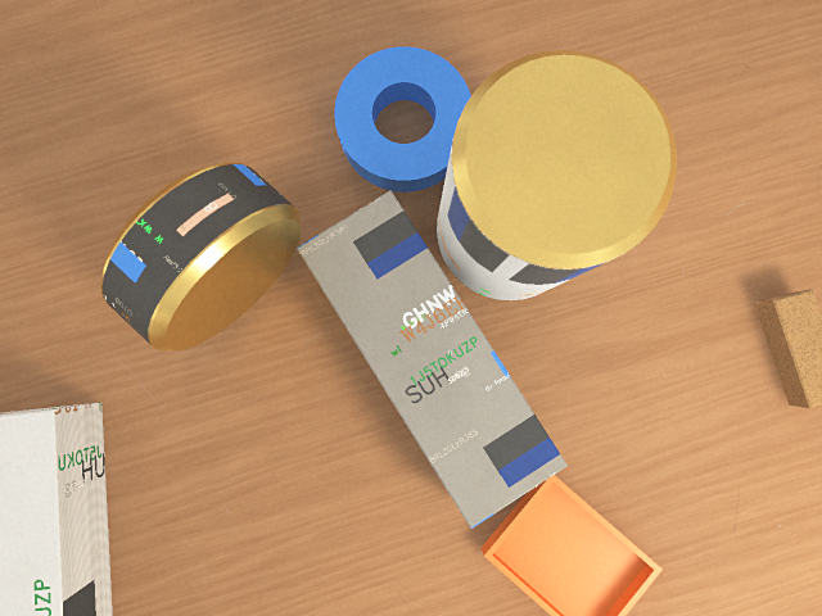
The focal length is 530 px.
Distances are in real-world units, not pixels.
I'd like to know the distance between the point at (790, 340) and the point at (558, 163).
Roughly 17.6cm.

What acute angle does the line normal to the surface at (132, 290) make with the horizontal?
Roughly 56°.

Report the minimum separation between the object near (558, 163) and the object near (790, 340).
Roughly 9.6cm.

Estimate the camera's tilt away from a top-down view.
Roughly 5°.

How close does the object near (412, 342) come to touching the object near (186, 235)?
Roughly 0.6cm.

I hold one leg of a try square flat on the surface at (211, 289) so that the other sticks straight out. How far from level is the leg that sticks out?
Roughly 0°.

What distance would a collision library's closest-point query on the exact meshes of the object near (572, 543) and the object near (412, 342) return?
Roughly 0.8cm.

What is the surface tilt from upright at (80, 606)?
Roughly 0°.

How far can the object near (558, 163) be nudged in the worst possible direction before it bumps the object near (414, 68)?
Roughly 0.6cm.

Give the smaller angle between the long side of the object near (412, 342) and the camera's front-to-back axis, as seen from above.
Roughly 32°.

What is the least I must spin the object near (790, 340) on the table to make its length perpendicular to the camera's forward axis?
Roughly 74°.

